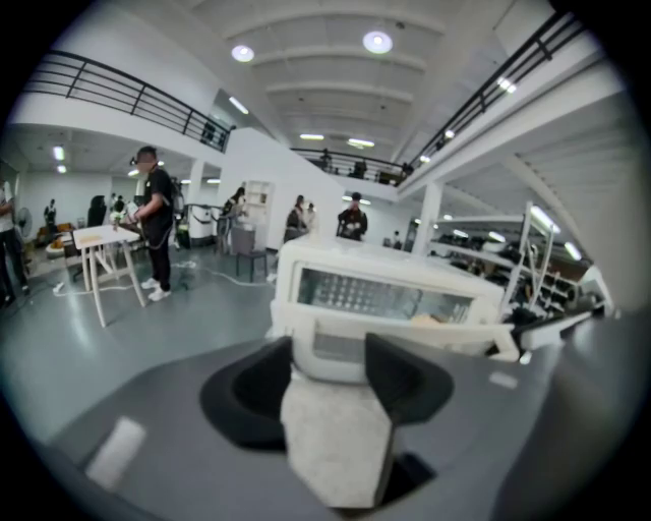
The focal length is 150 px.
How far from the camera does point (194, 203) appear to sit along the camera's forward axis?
3.188 metres

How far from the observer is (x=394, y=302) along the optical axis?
464 mm

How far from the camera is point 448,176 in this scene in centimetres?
200.9

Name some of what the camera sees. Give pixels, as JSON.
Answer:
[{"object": "oven", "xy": [388, 289]}, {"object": "door handle", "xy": [336, 345]}]

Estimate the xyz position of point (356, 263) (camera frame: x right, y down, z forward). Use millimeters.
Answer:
(39, 2, 197)

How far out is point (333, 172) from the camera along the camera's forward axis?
5185mm

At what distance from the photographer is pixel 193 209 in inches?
110.37

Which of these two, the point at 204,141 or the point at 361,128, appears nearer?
the point at 204,141

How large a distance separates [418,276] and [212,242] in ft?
15.249

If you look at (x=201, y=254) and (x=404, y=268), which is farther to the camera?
(x=201, y=254)

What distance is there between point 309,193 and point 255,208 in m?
1.454

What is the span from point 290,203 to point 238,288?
2.603 m

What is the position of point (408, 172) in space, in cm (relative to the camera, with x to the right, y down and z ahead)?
(284.3, -308.3, 450.1)

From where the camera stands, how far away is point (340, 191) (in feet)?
12.031

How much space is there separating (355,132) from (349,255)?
27.723 ft

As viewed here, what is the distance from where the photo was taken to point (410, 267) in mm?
209

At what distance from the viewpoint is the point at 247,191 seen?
358.3cm

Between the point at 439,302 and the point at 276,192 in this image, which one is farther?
the point at 276,192
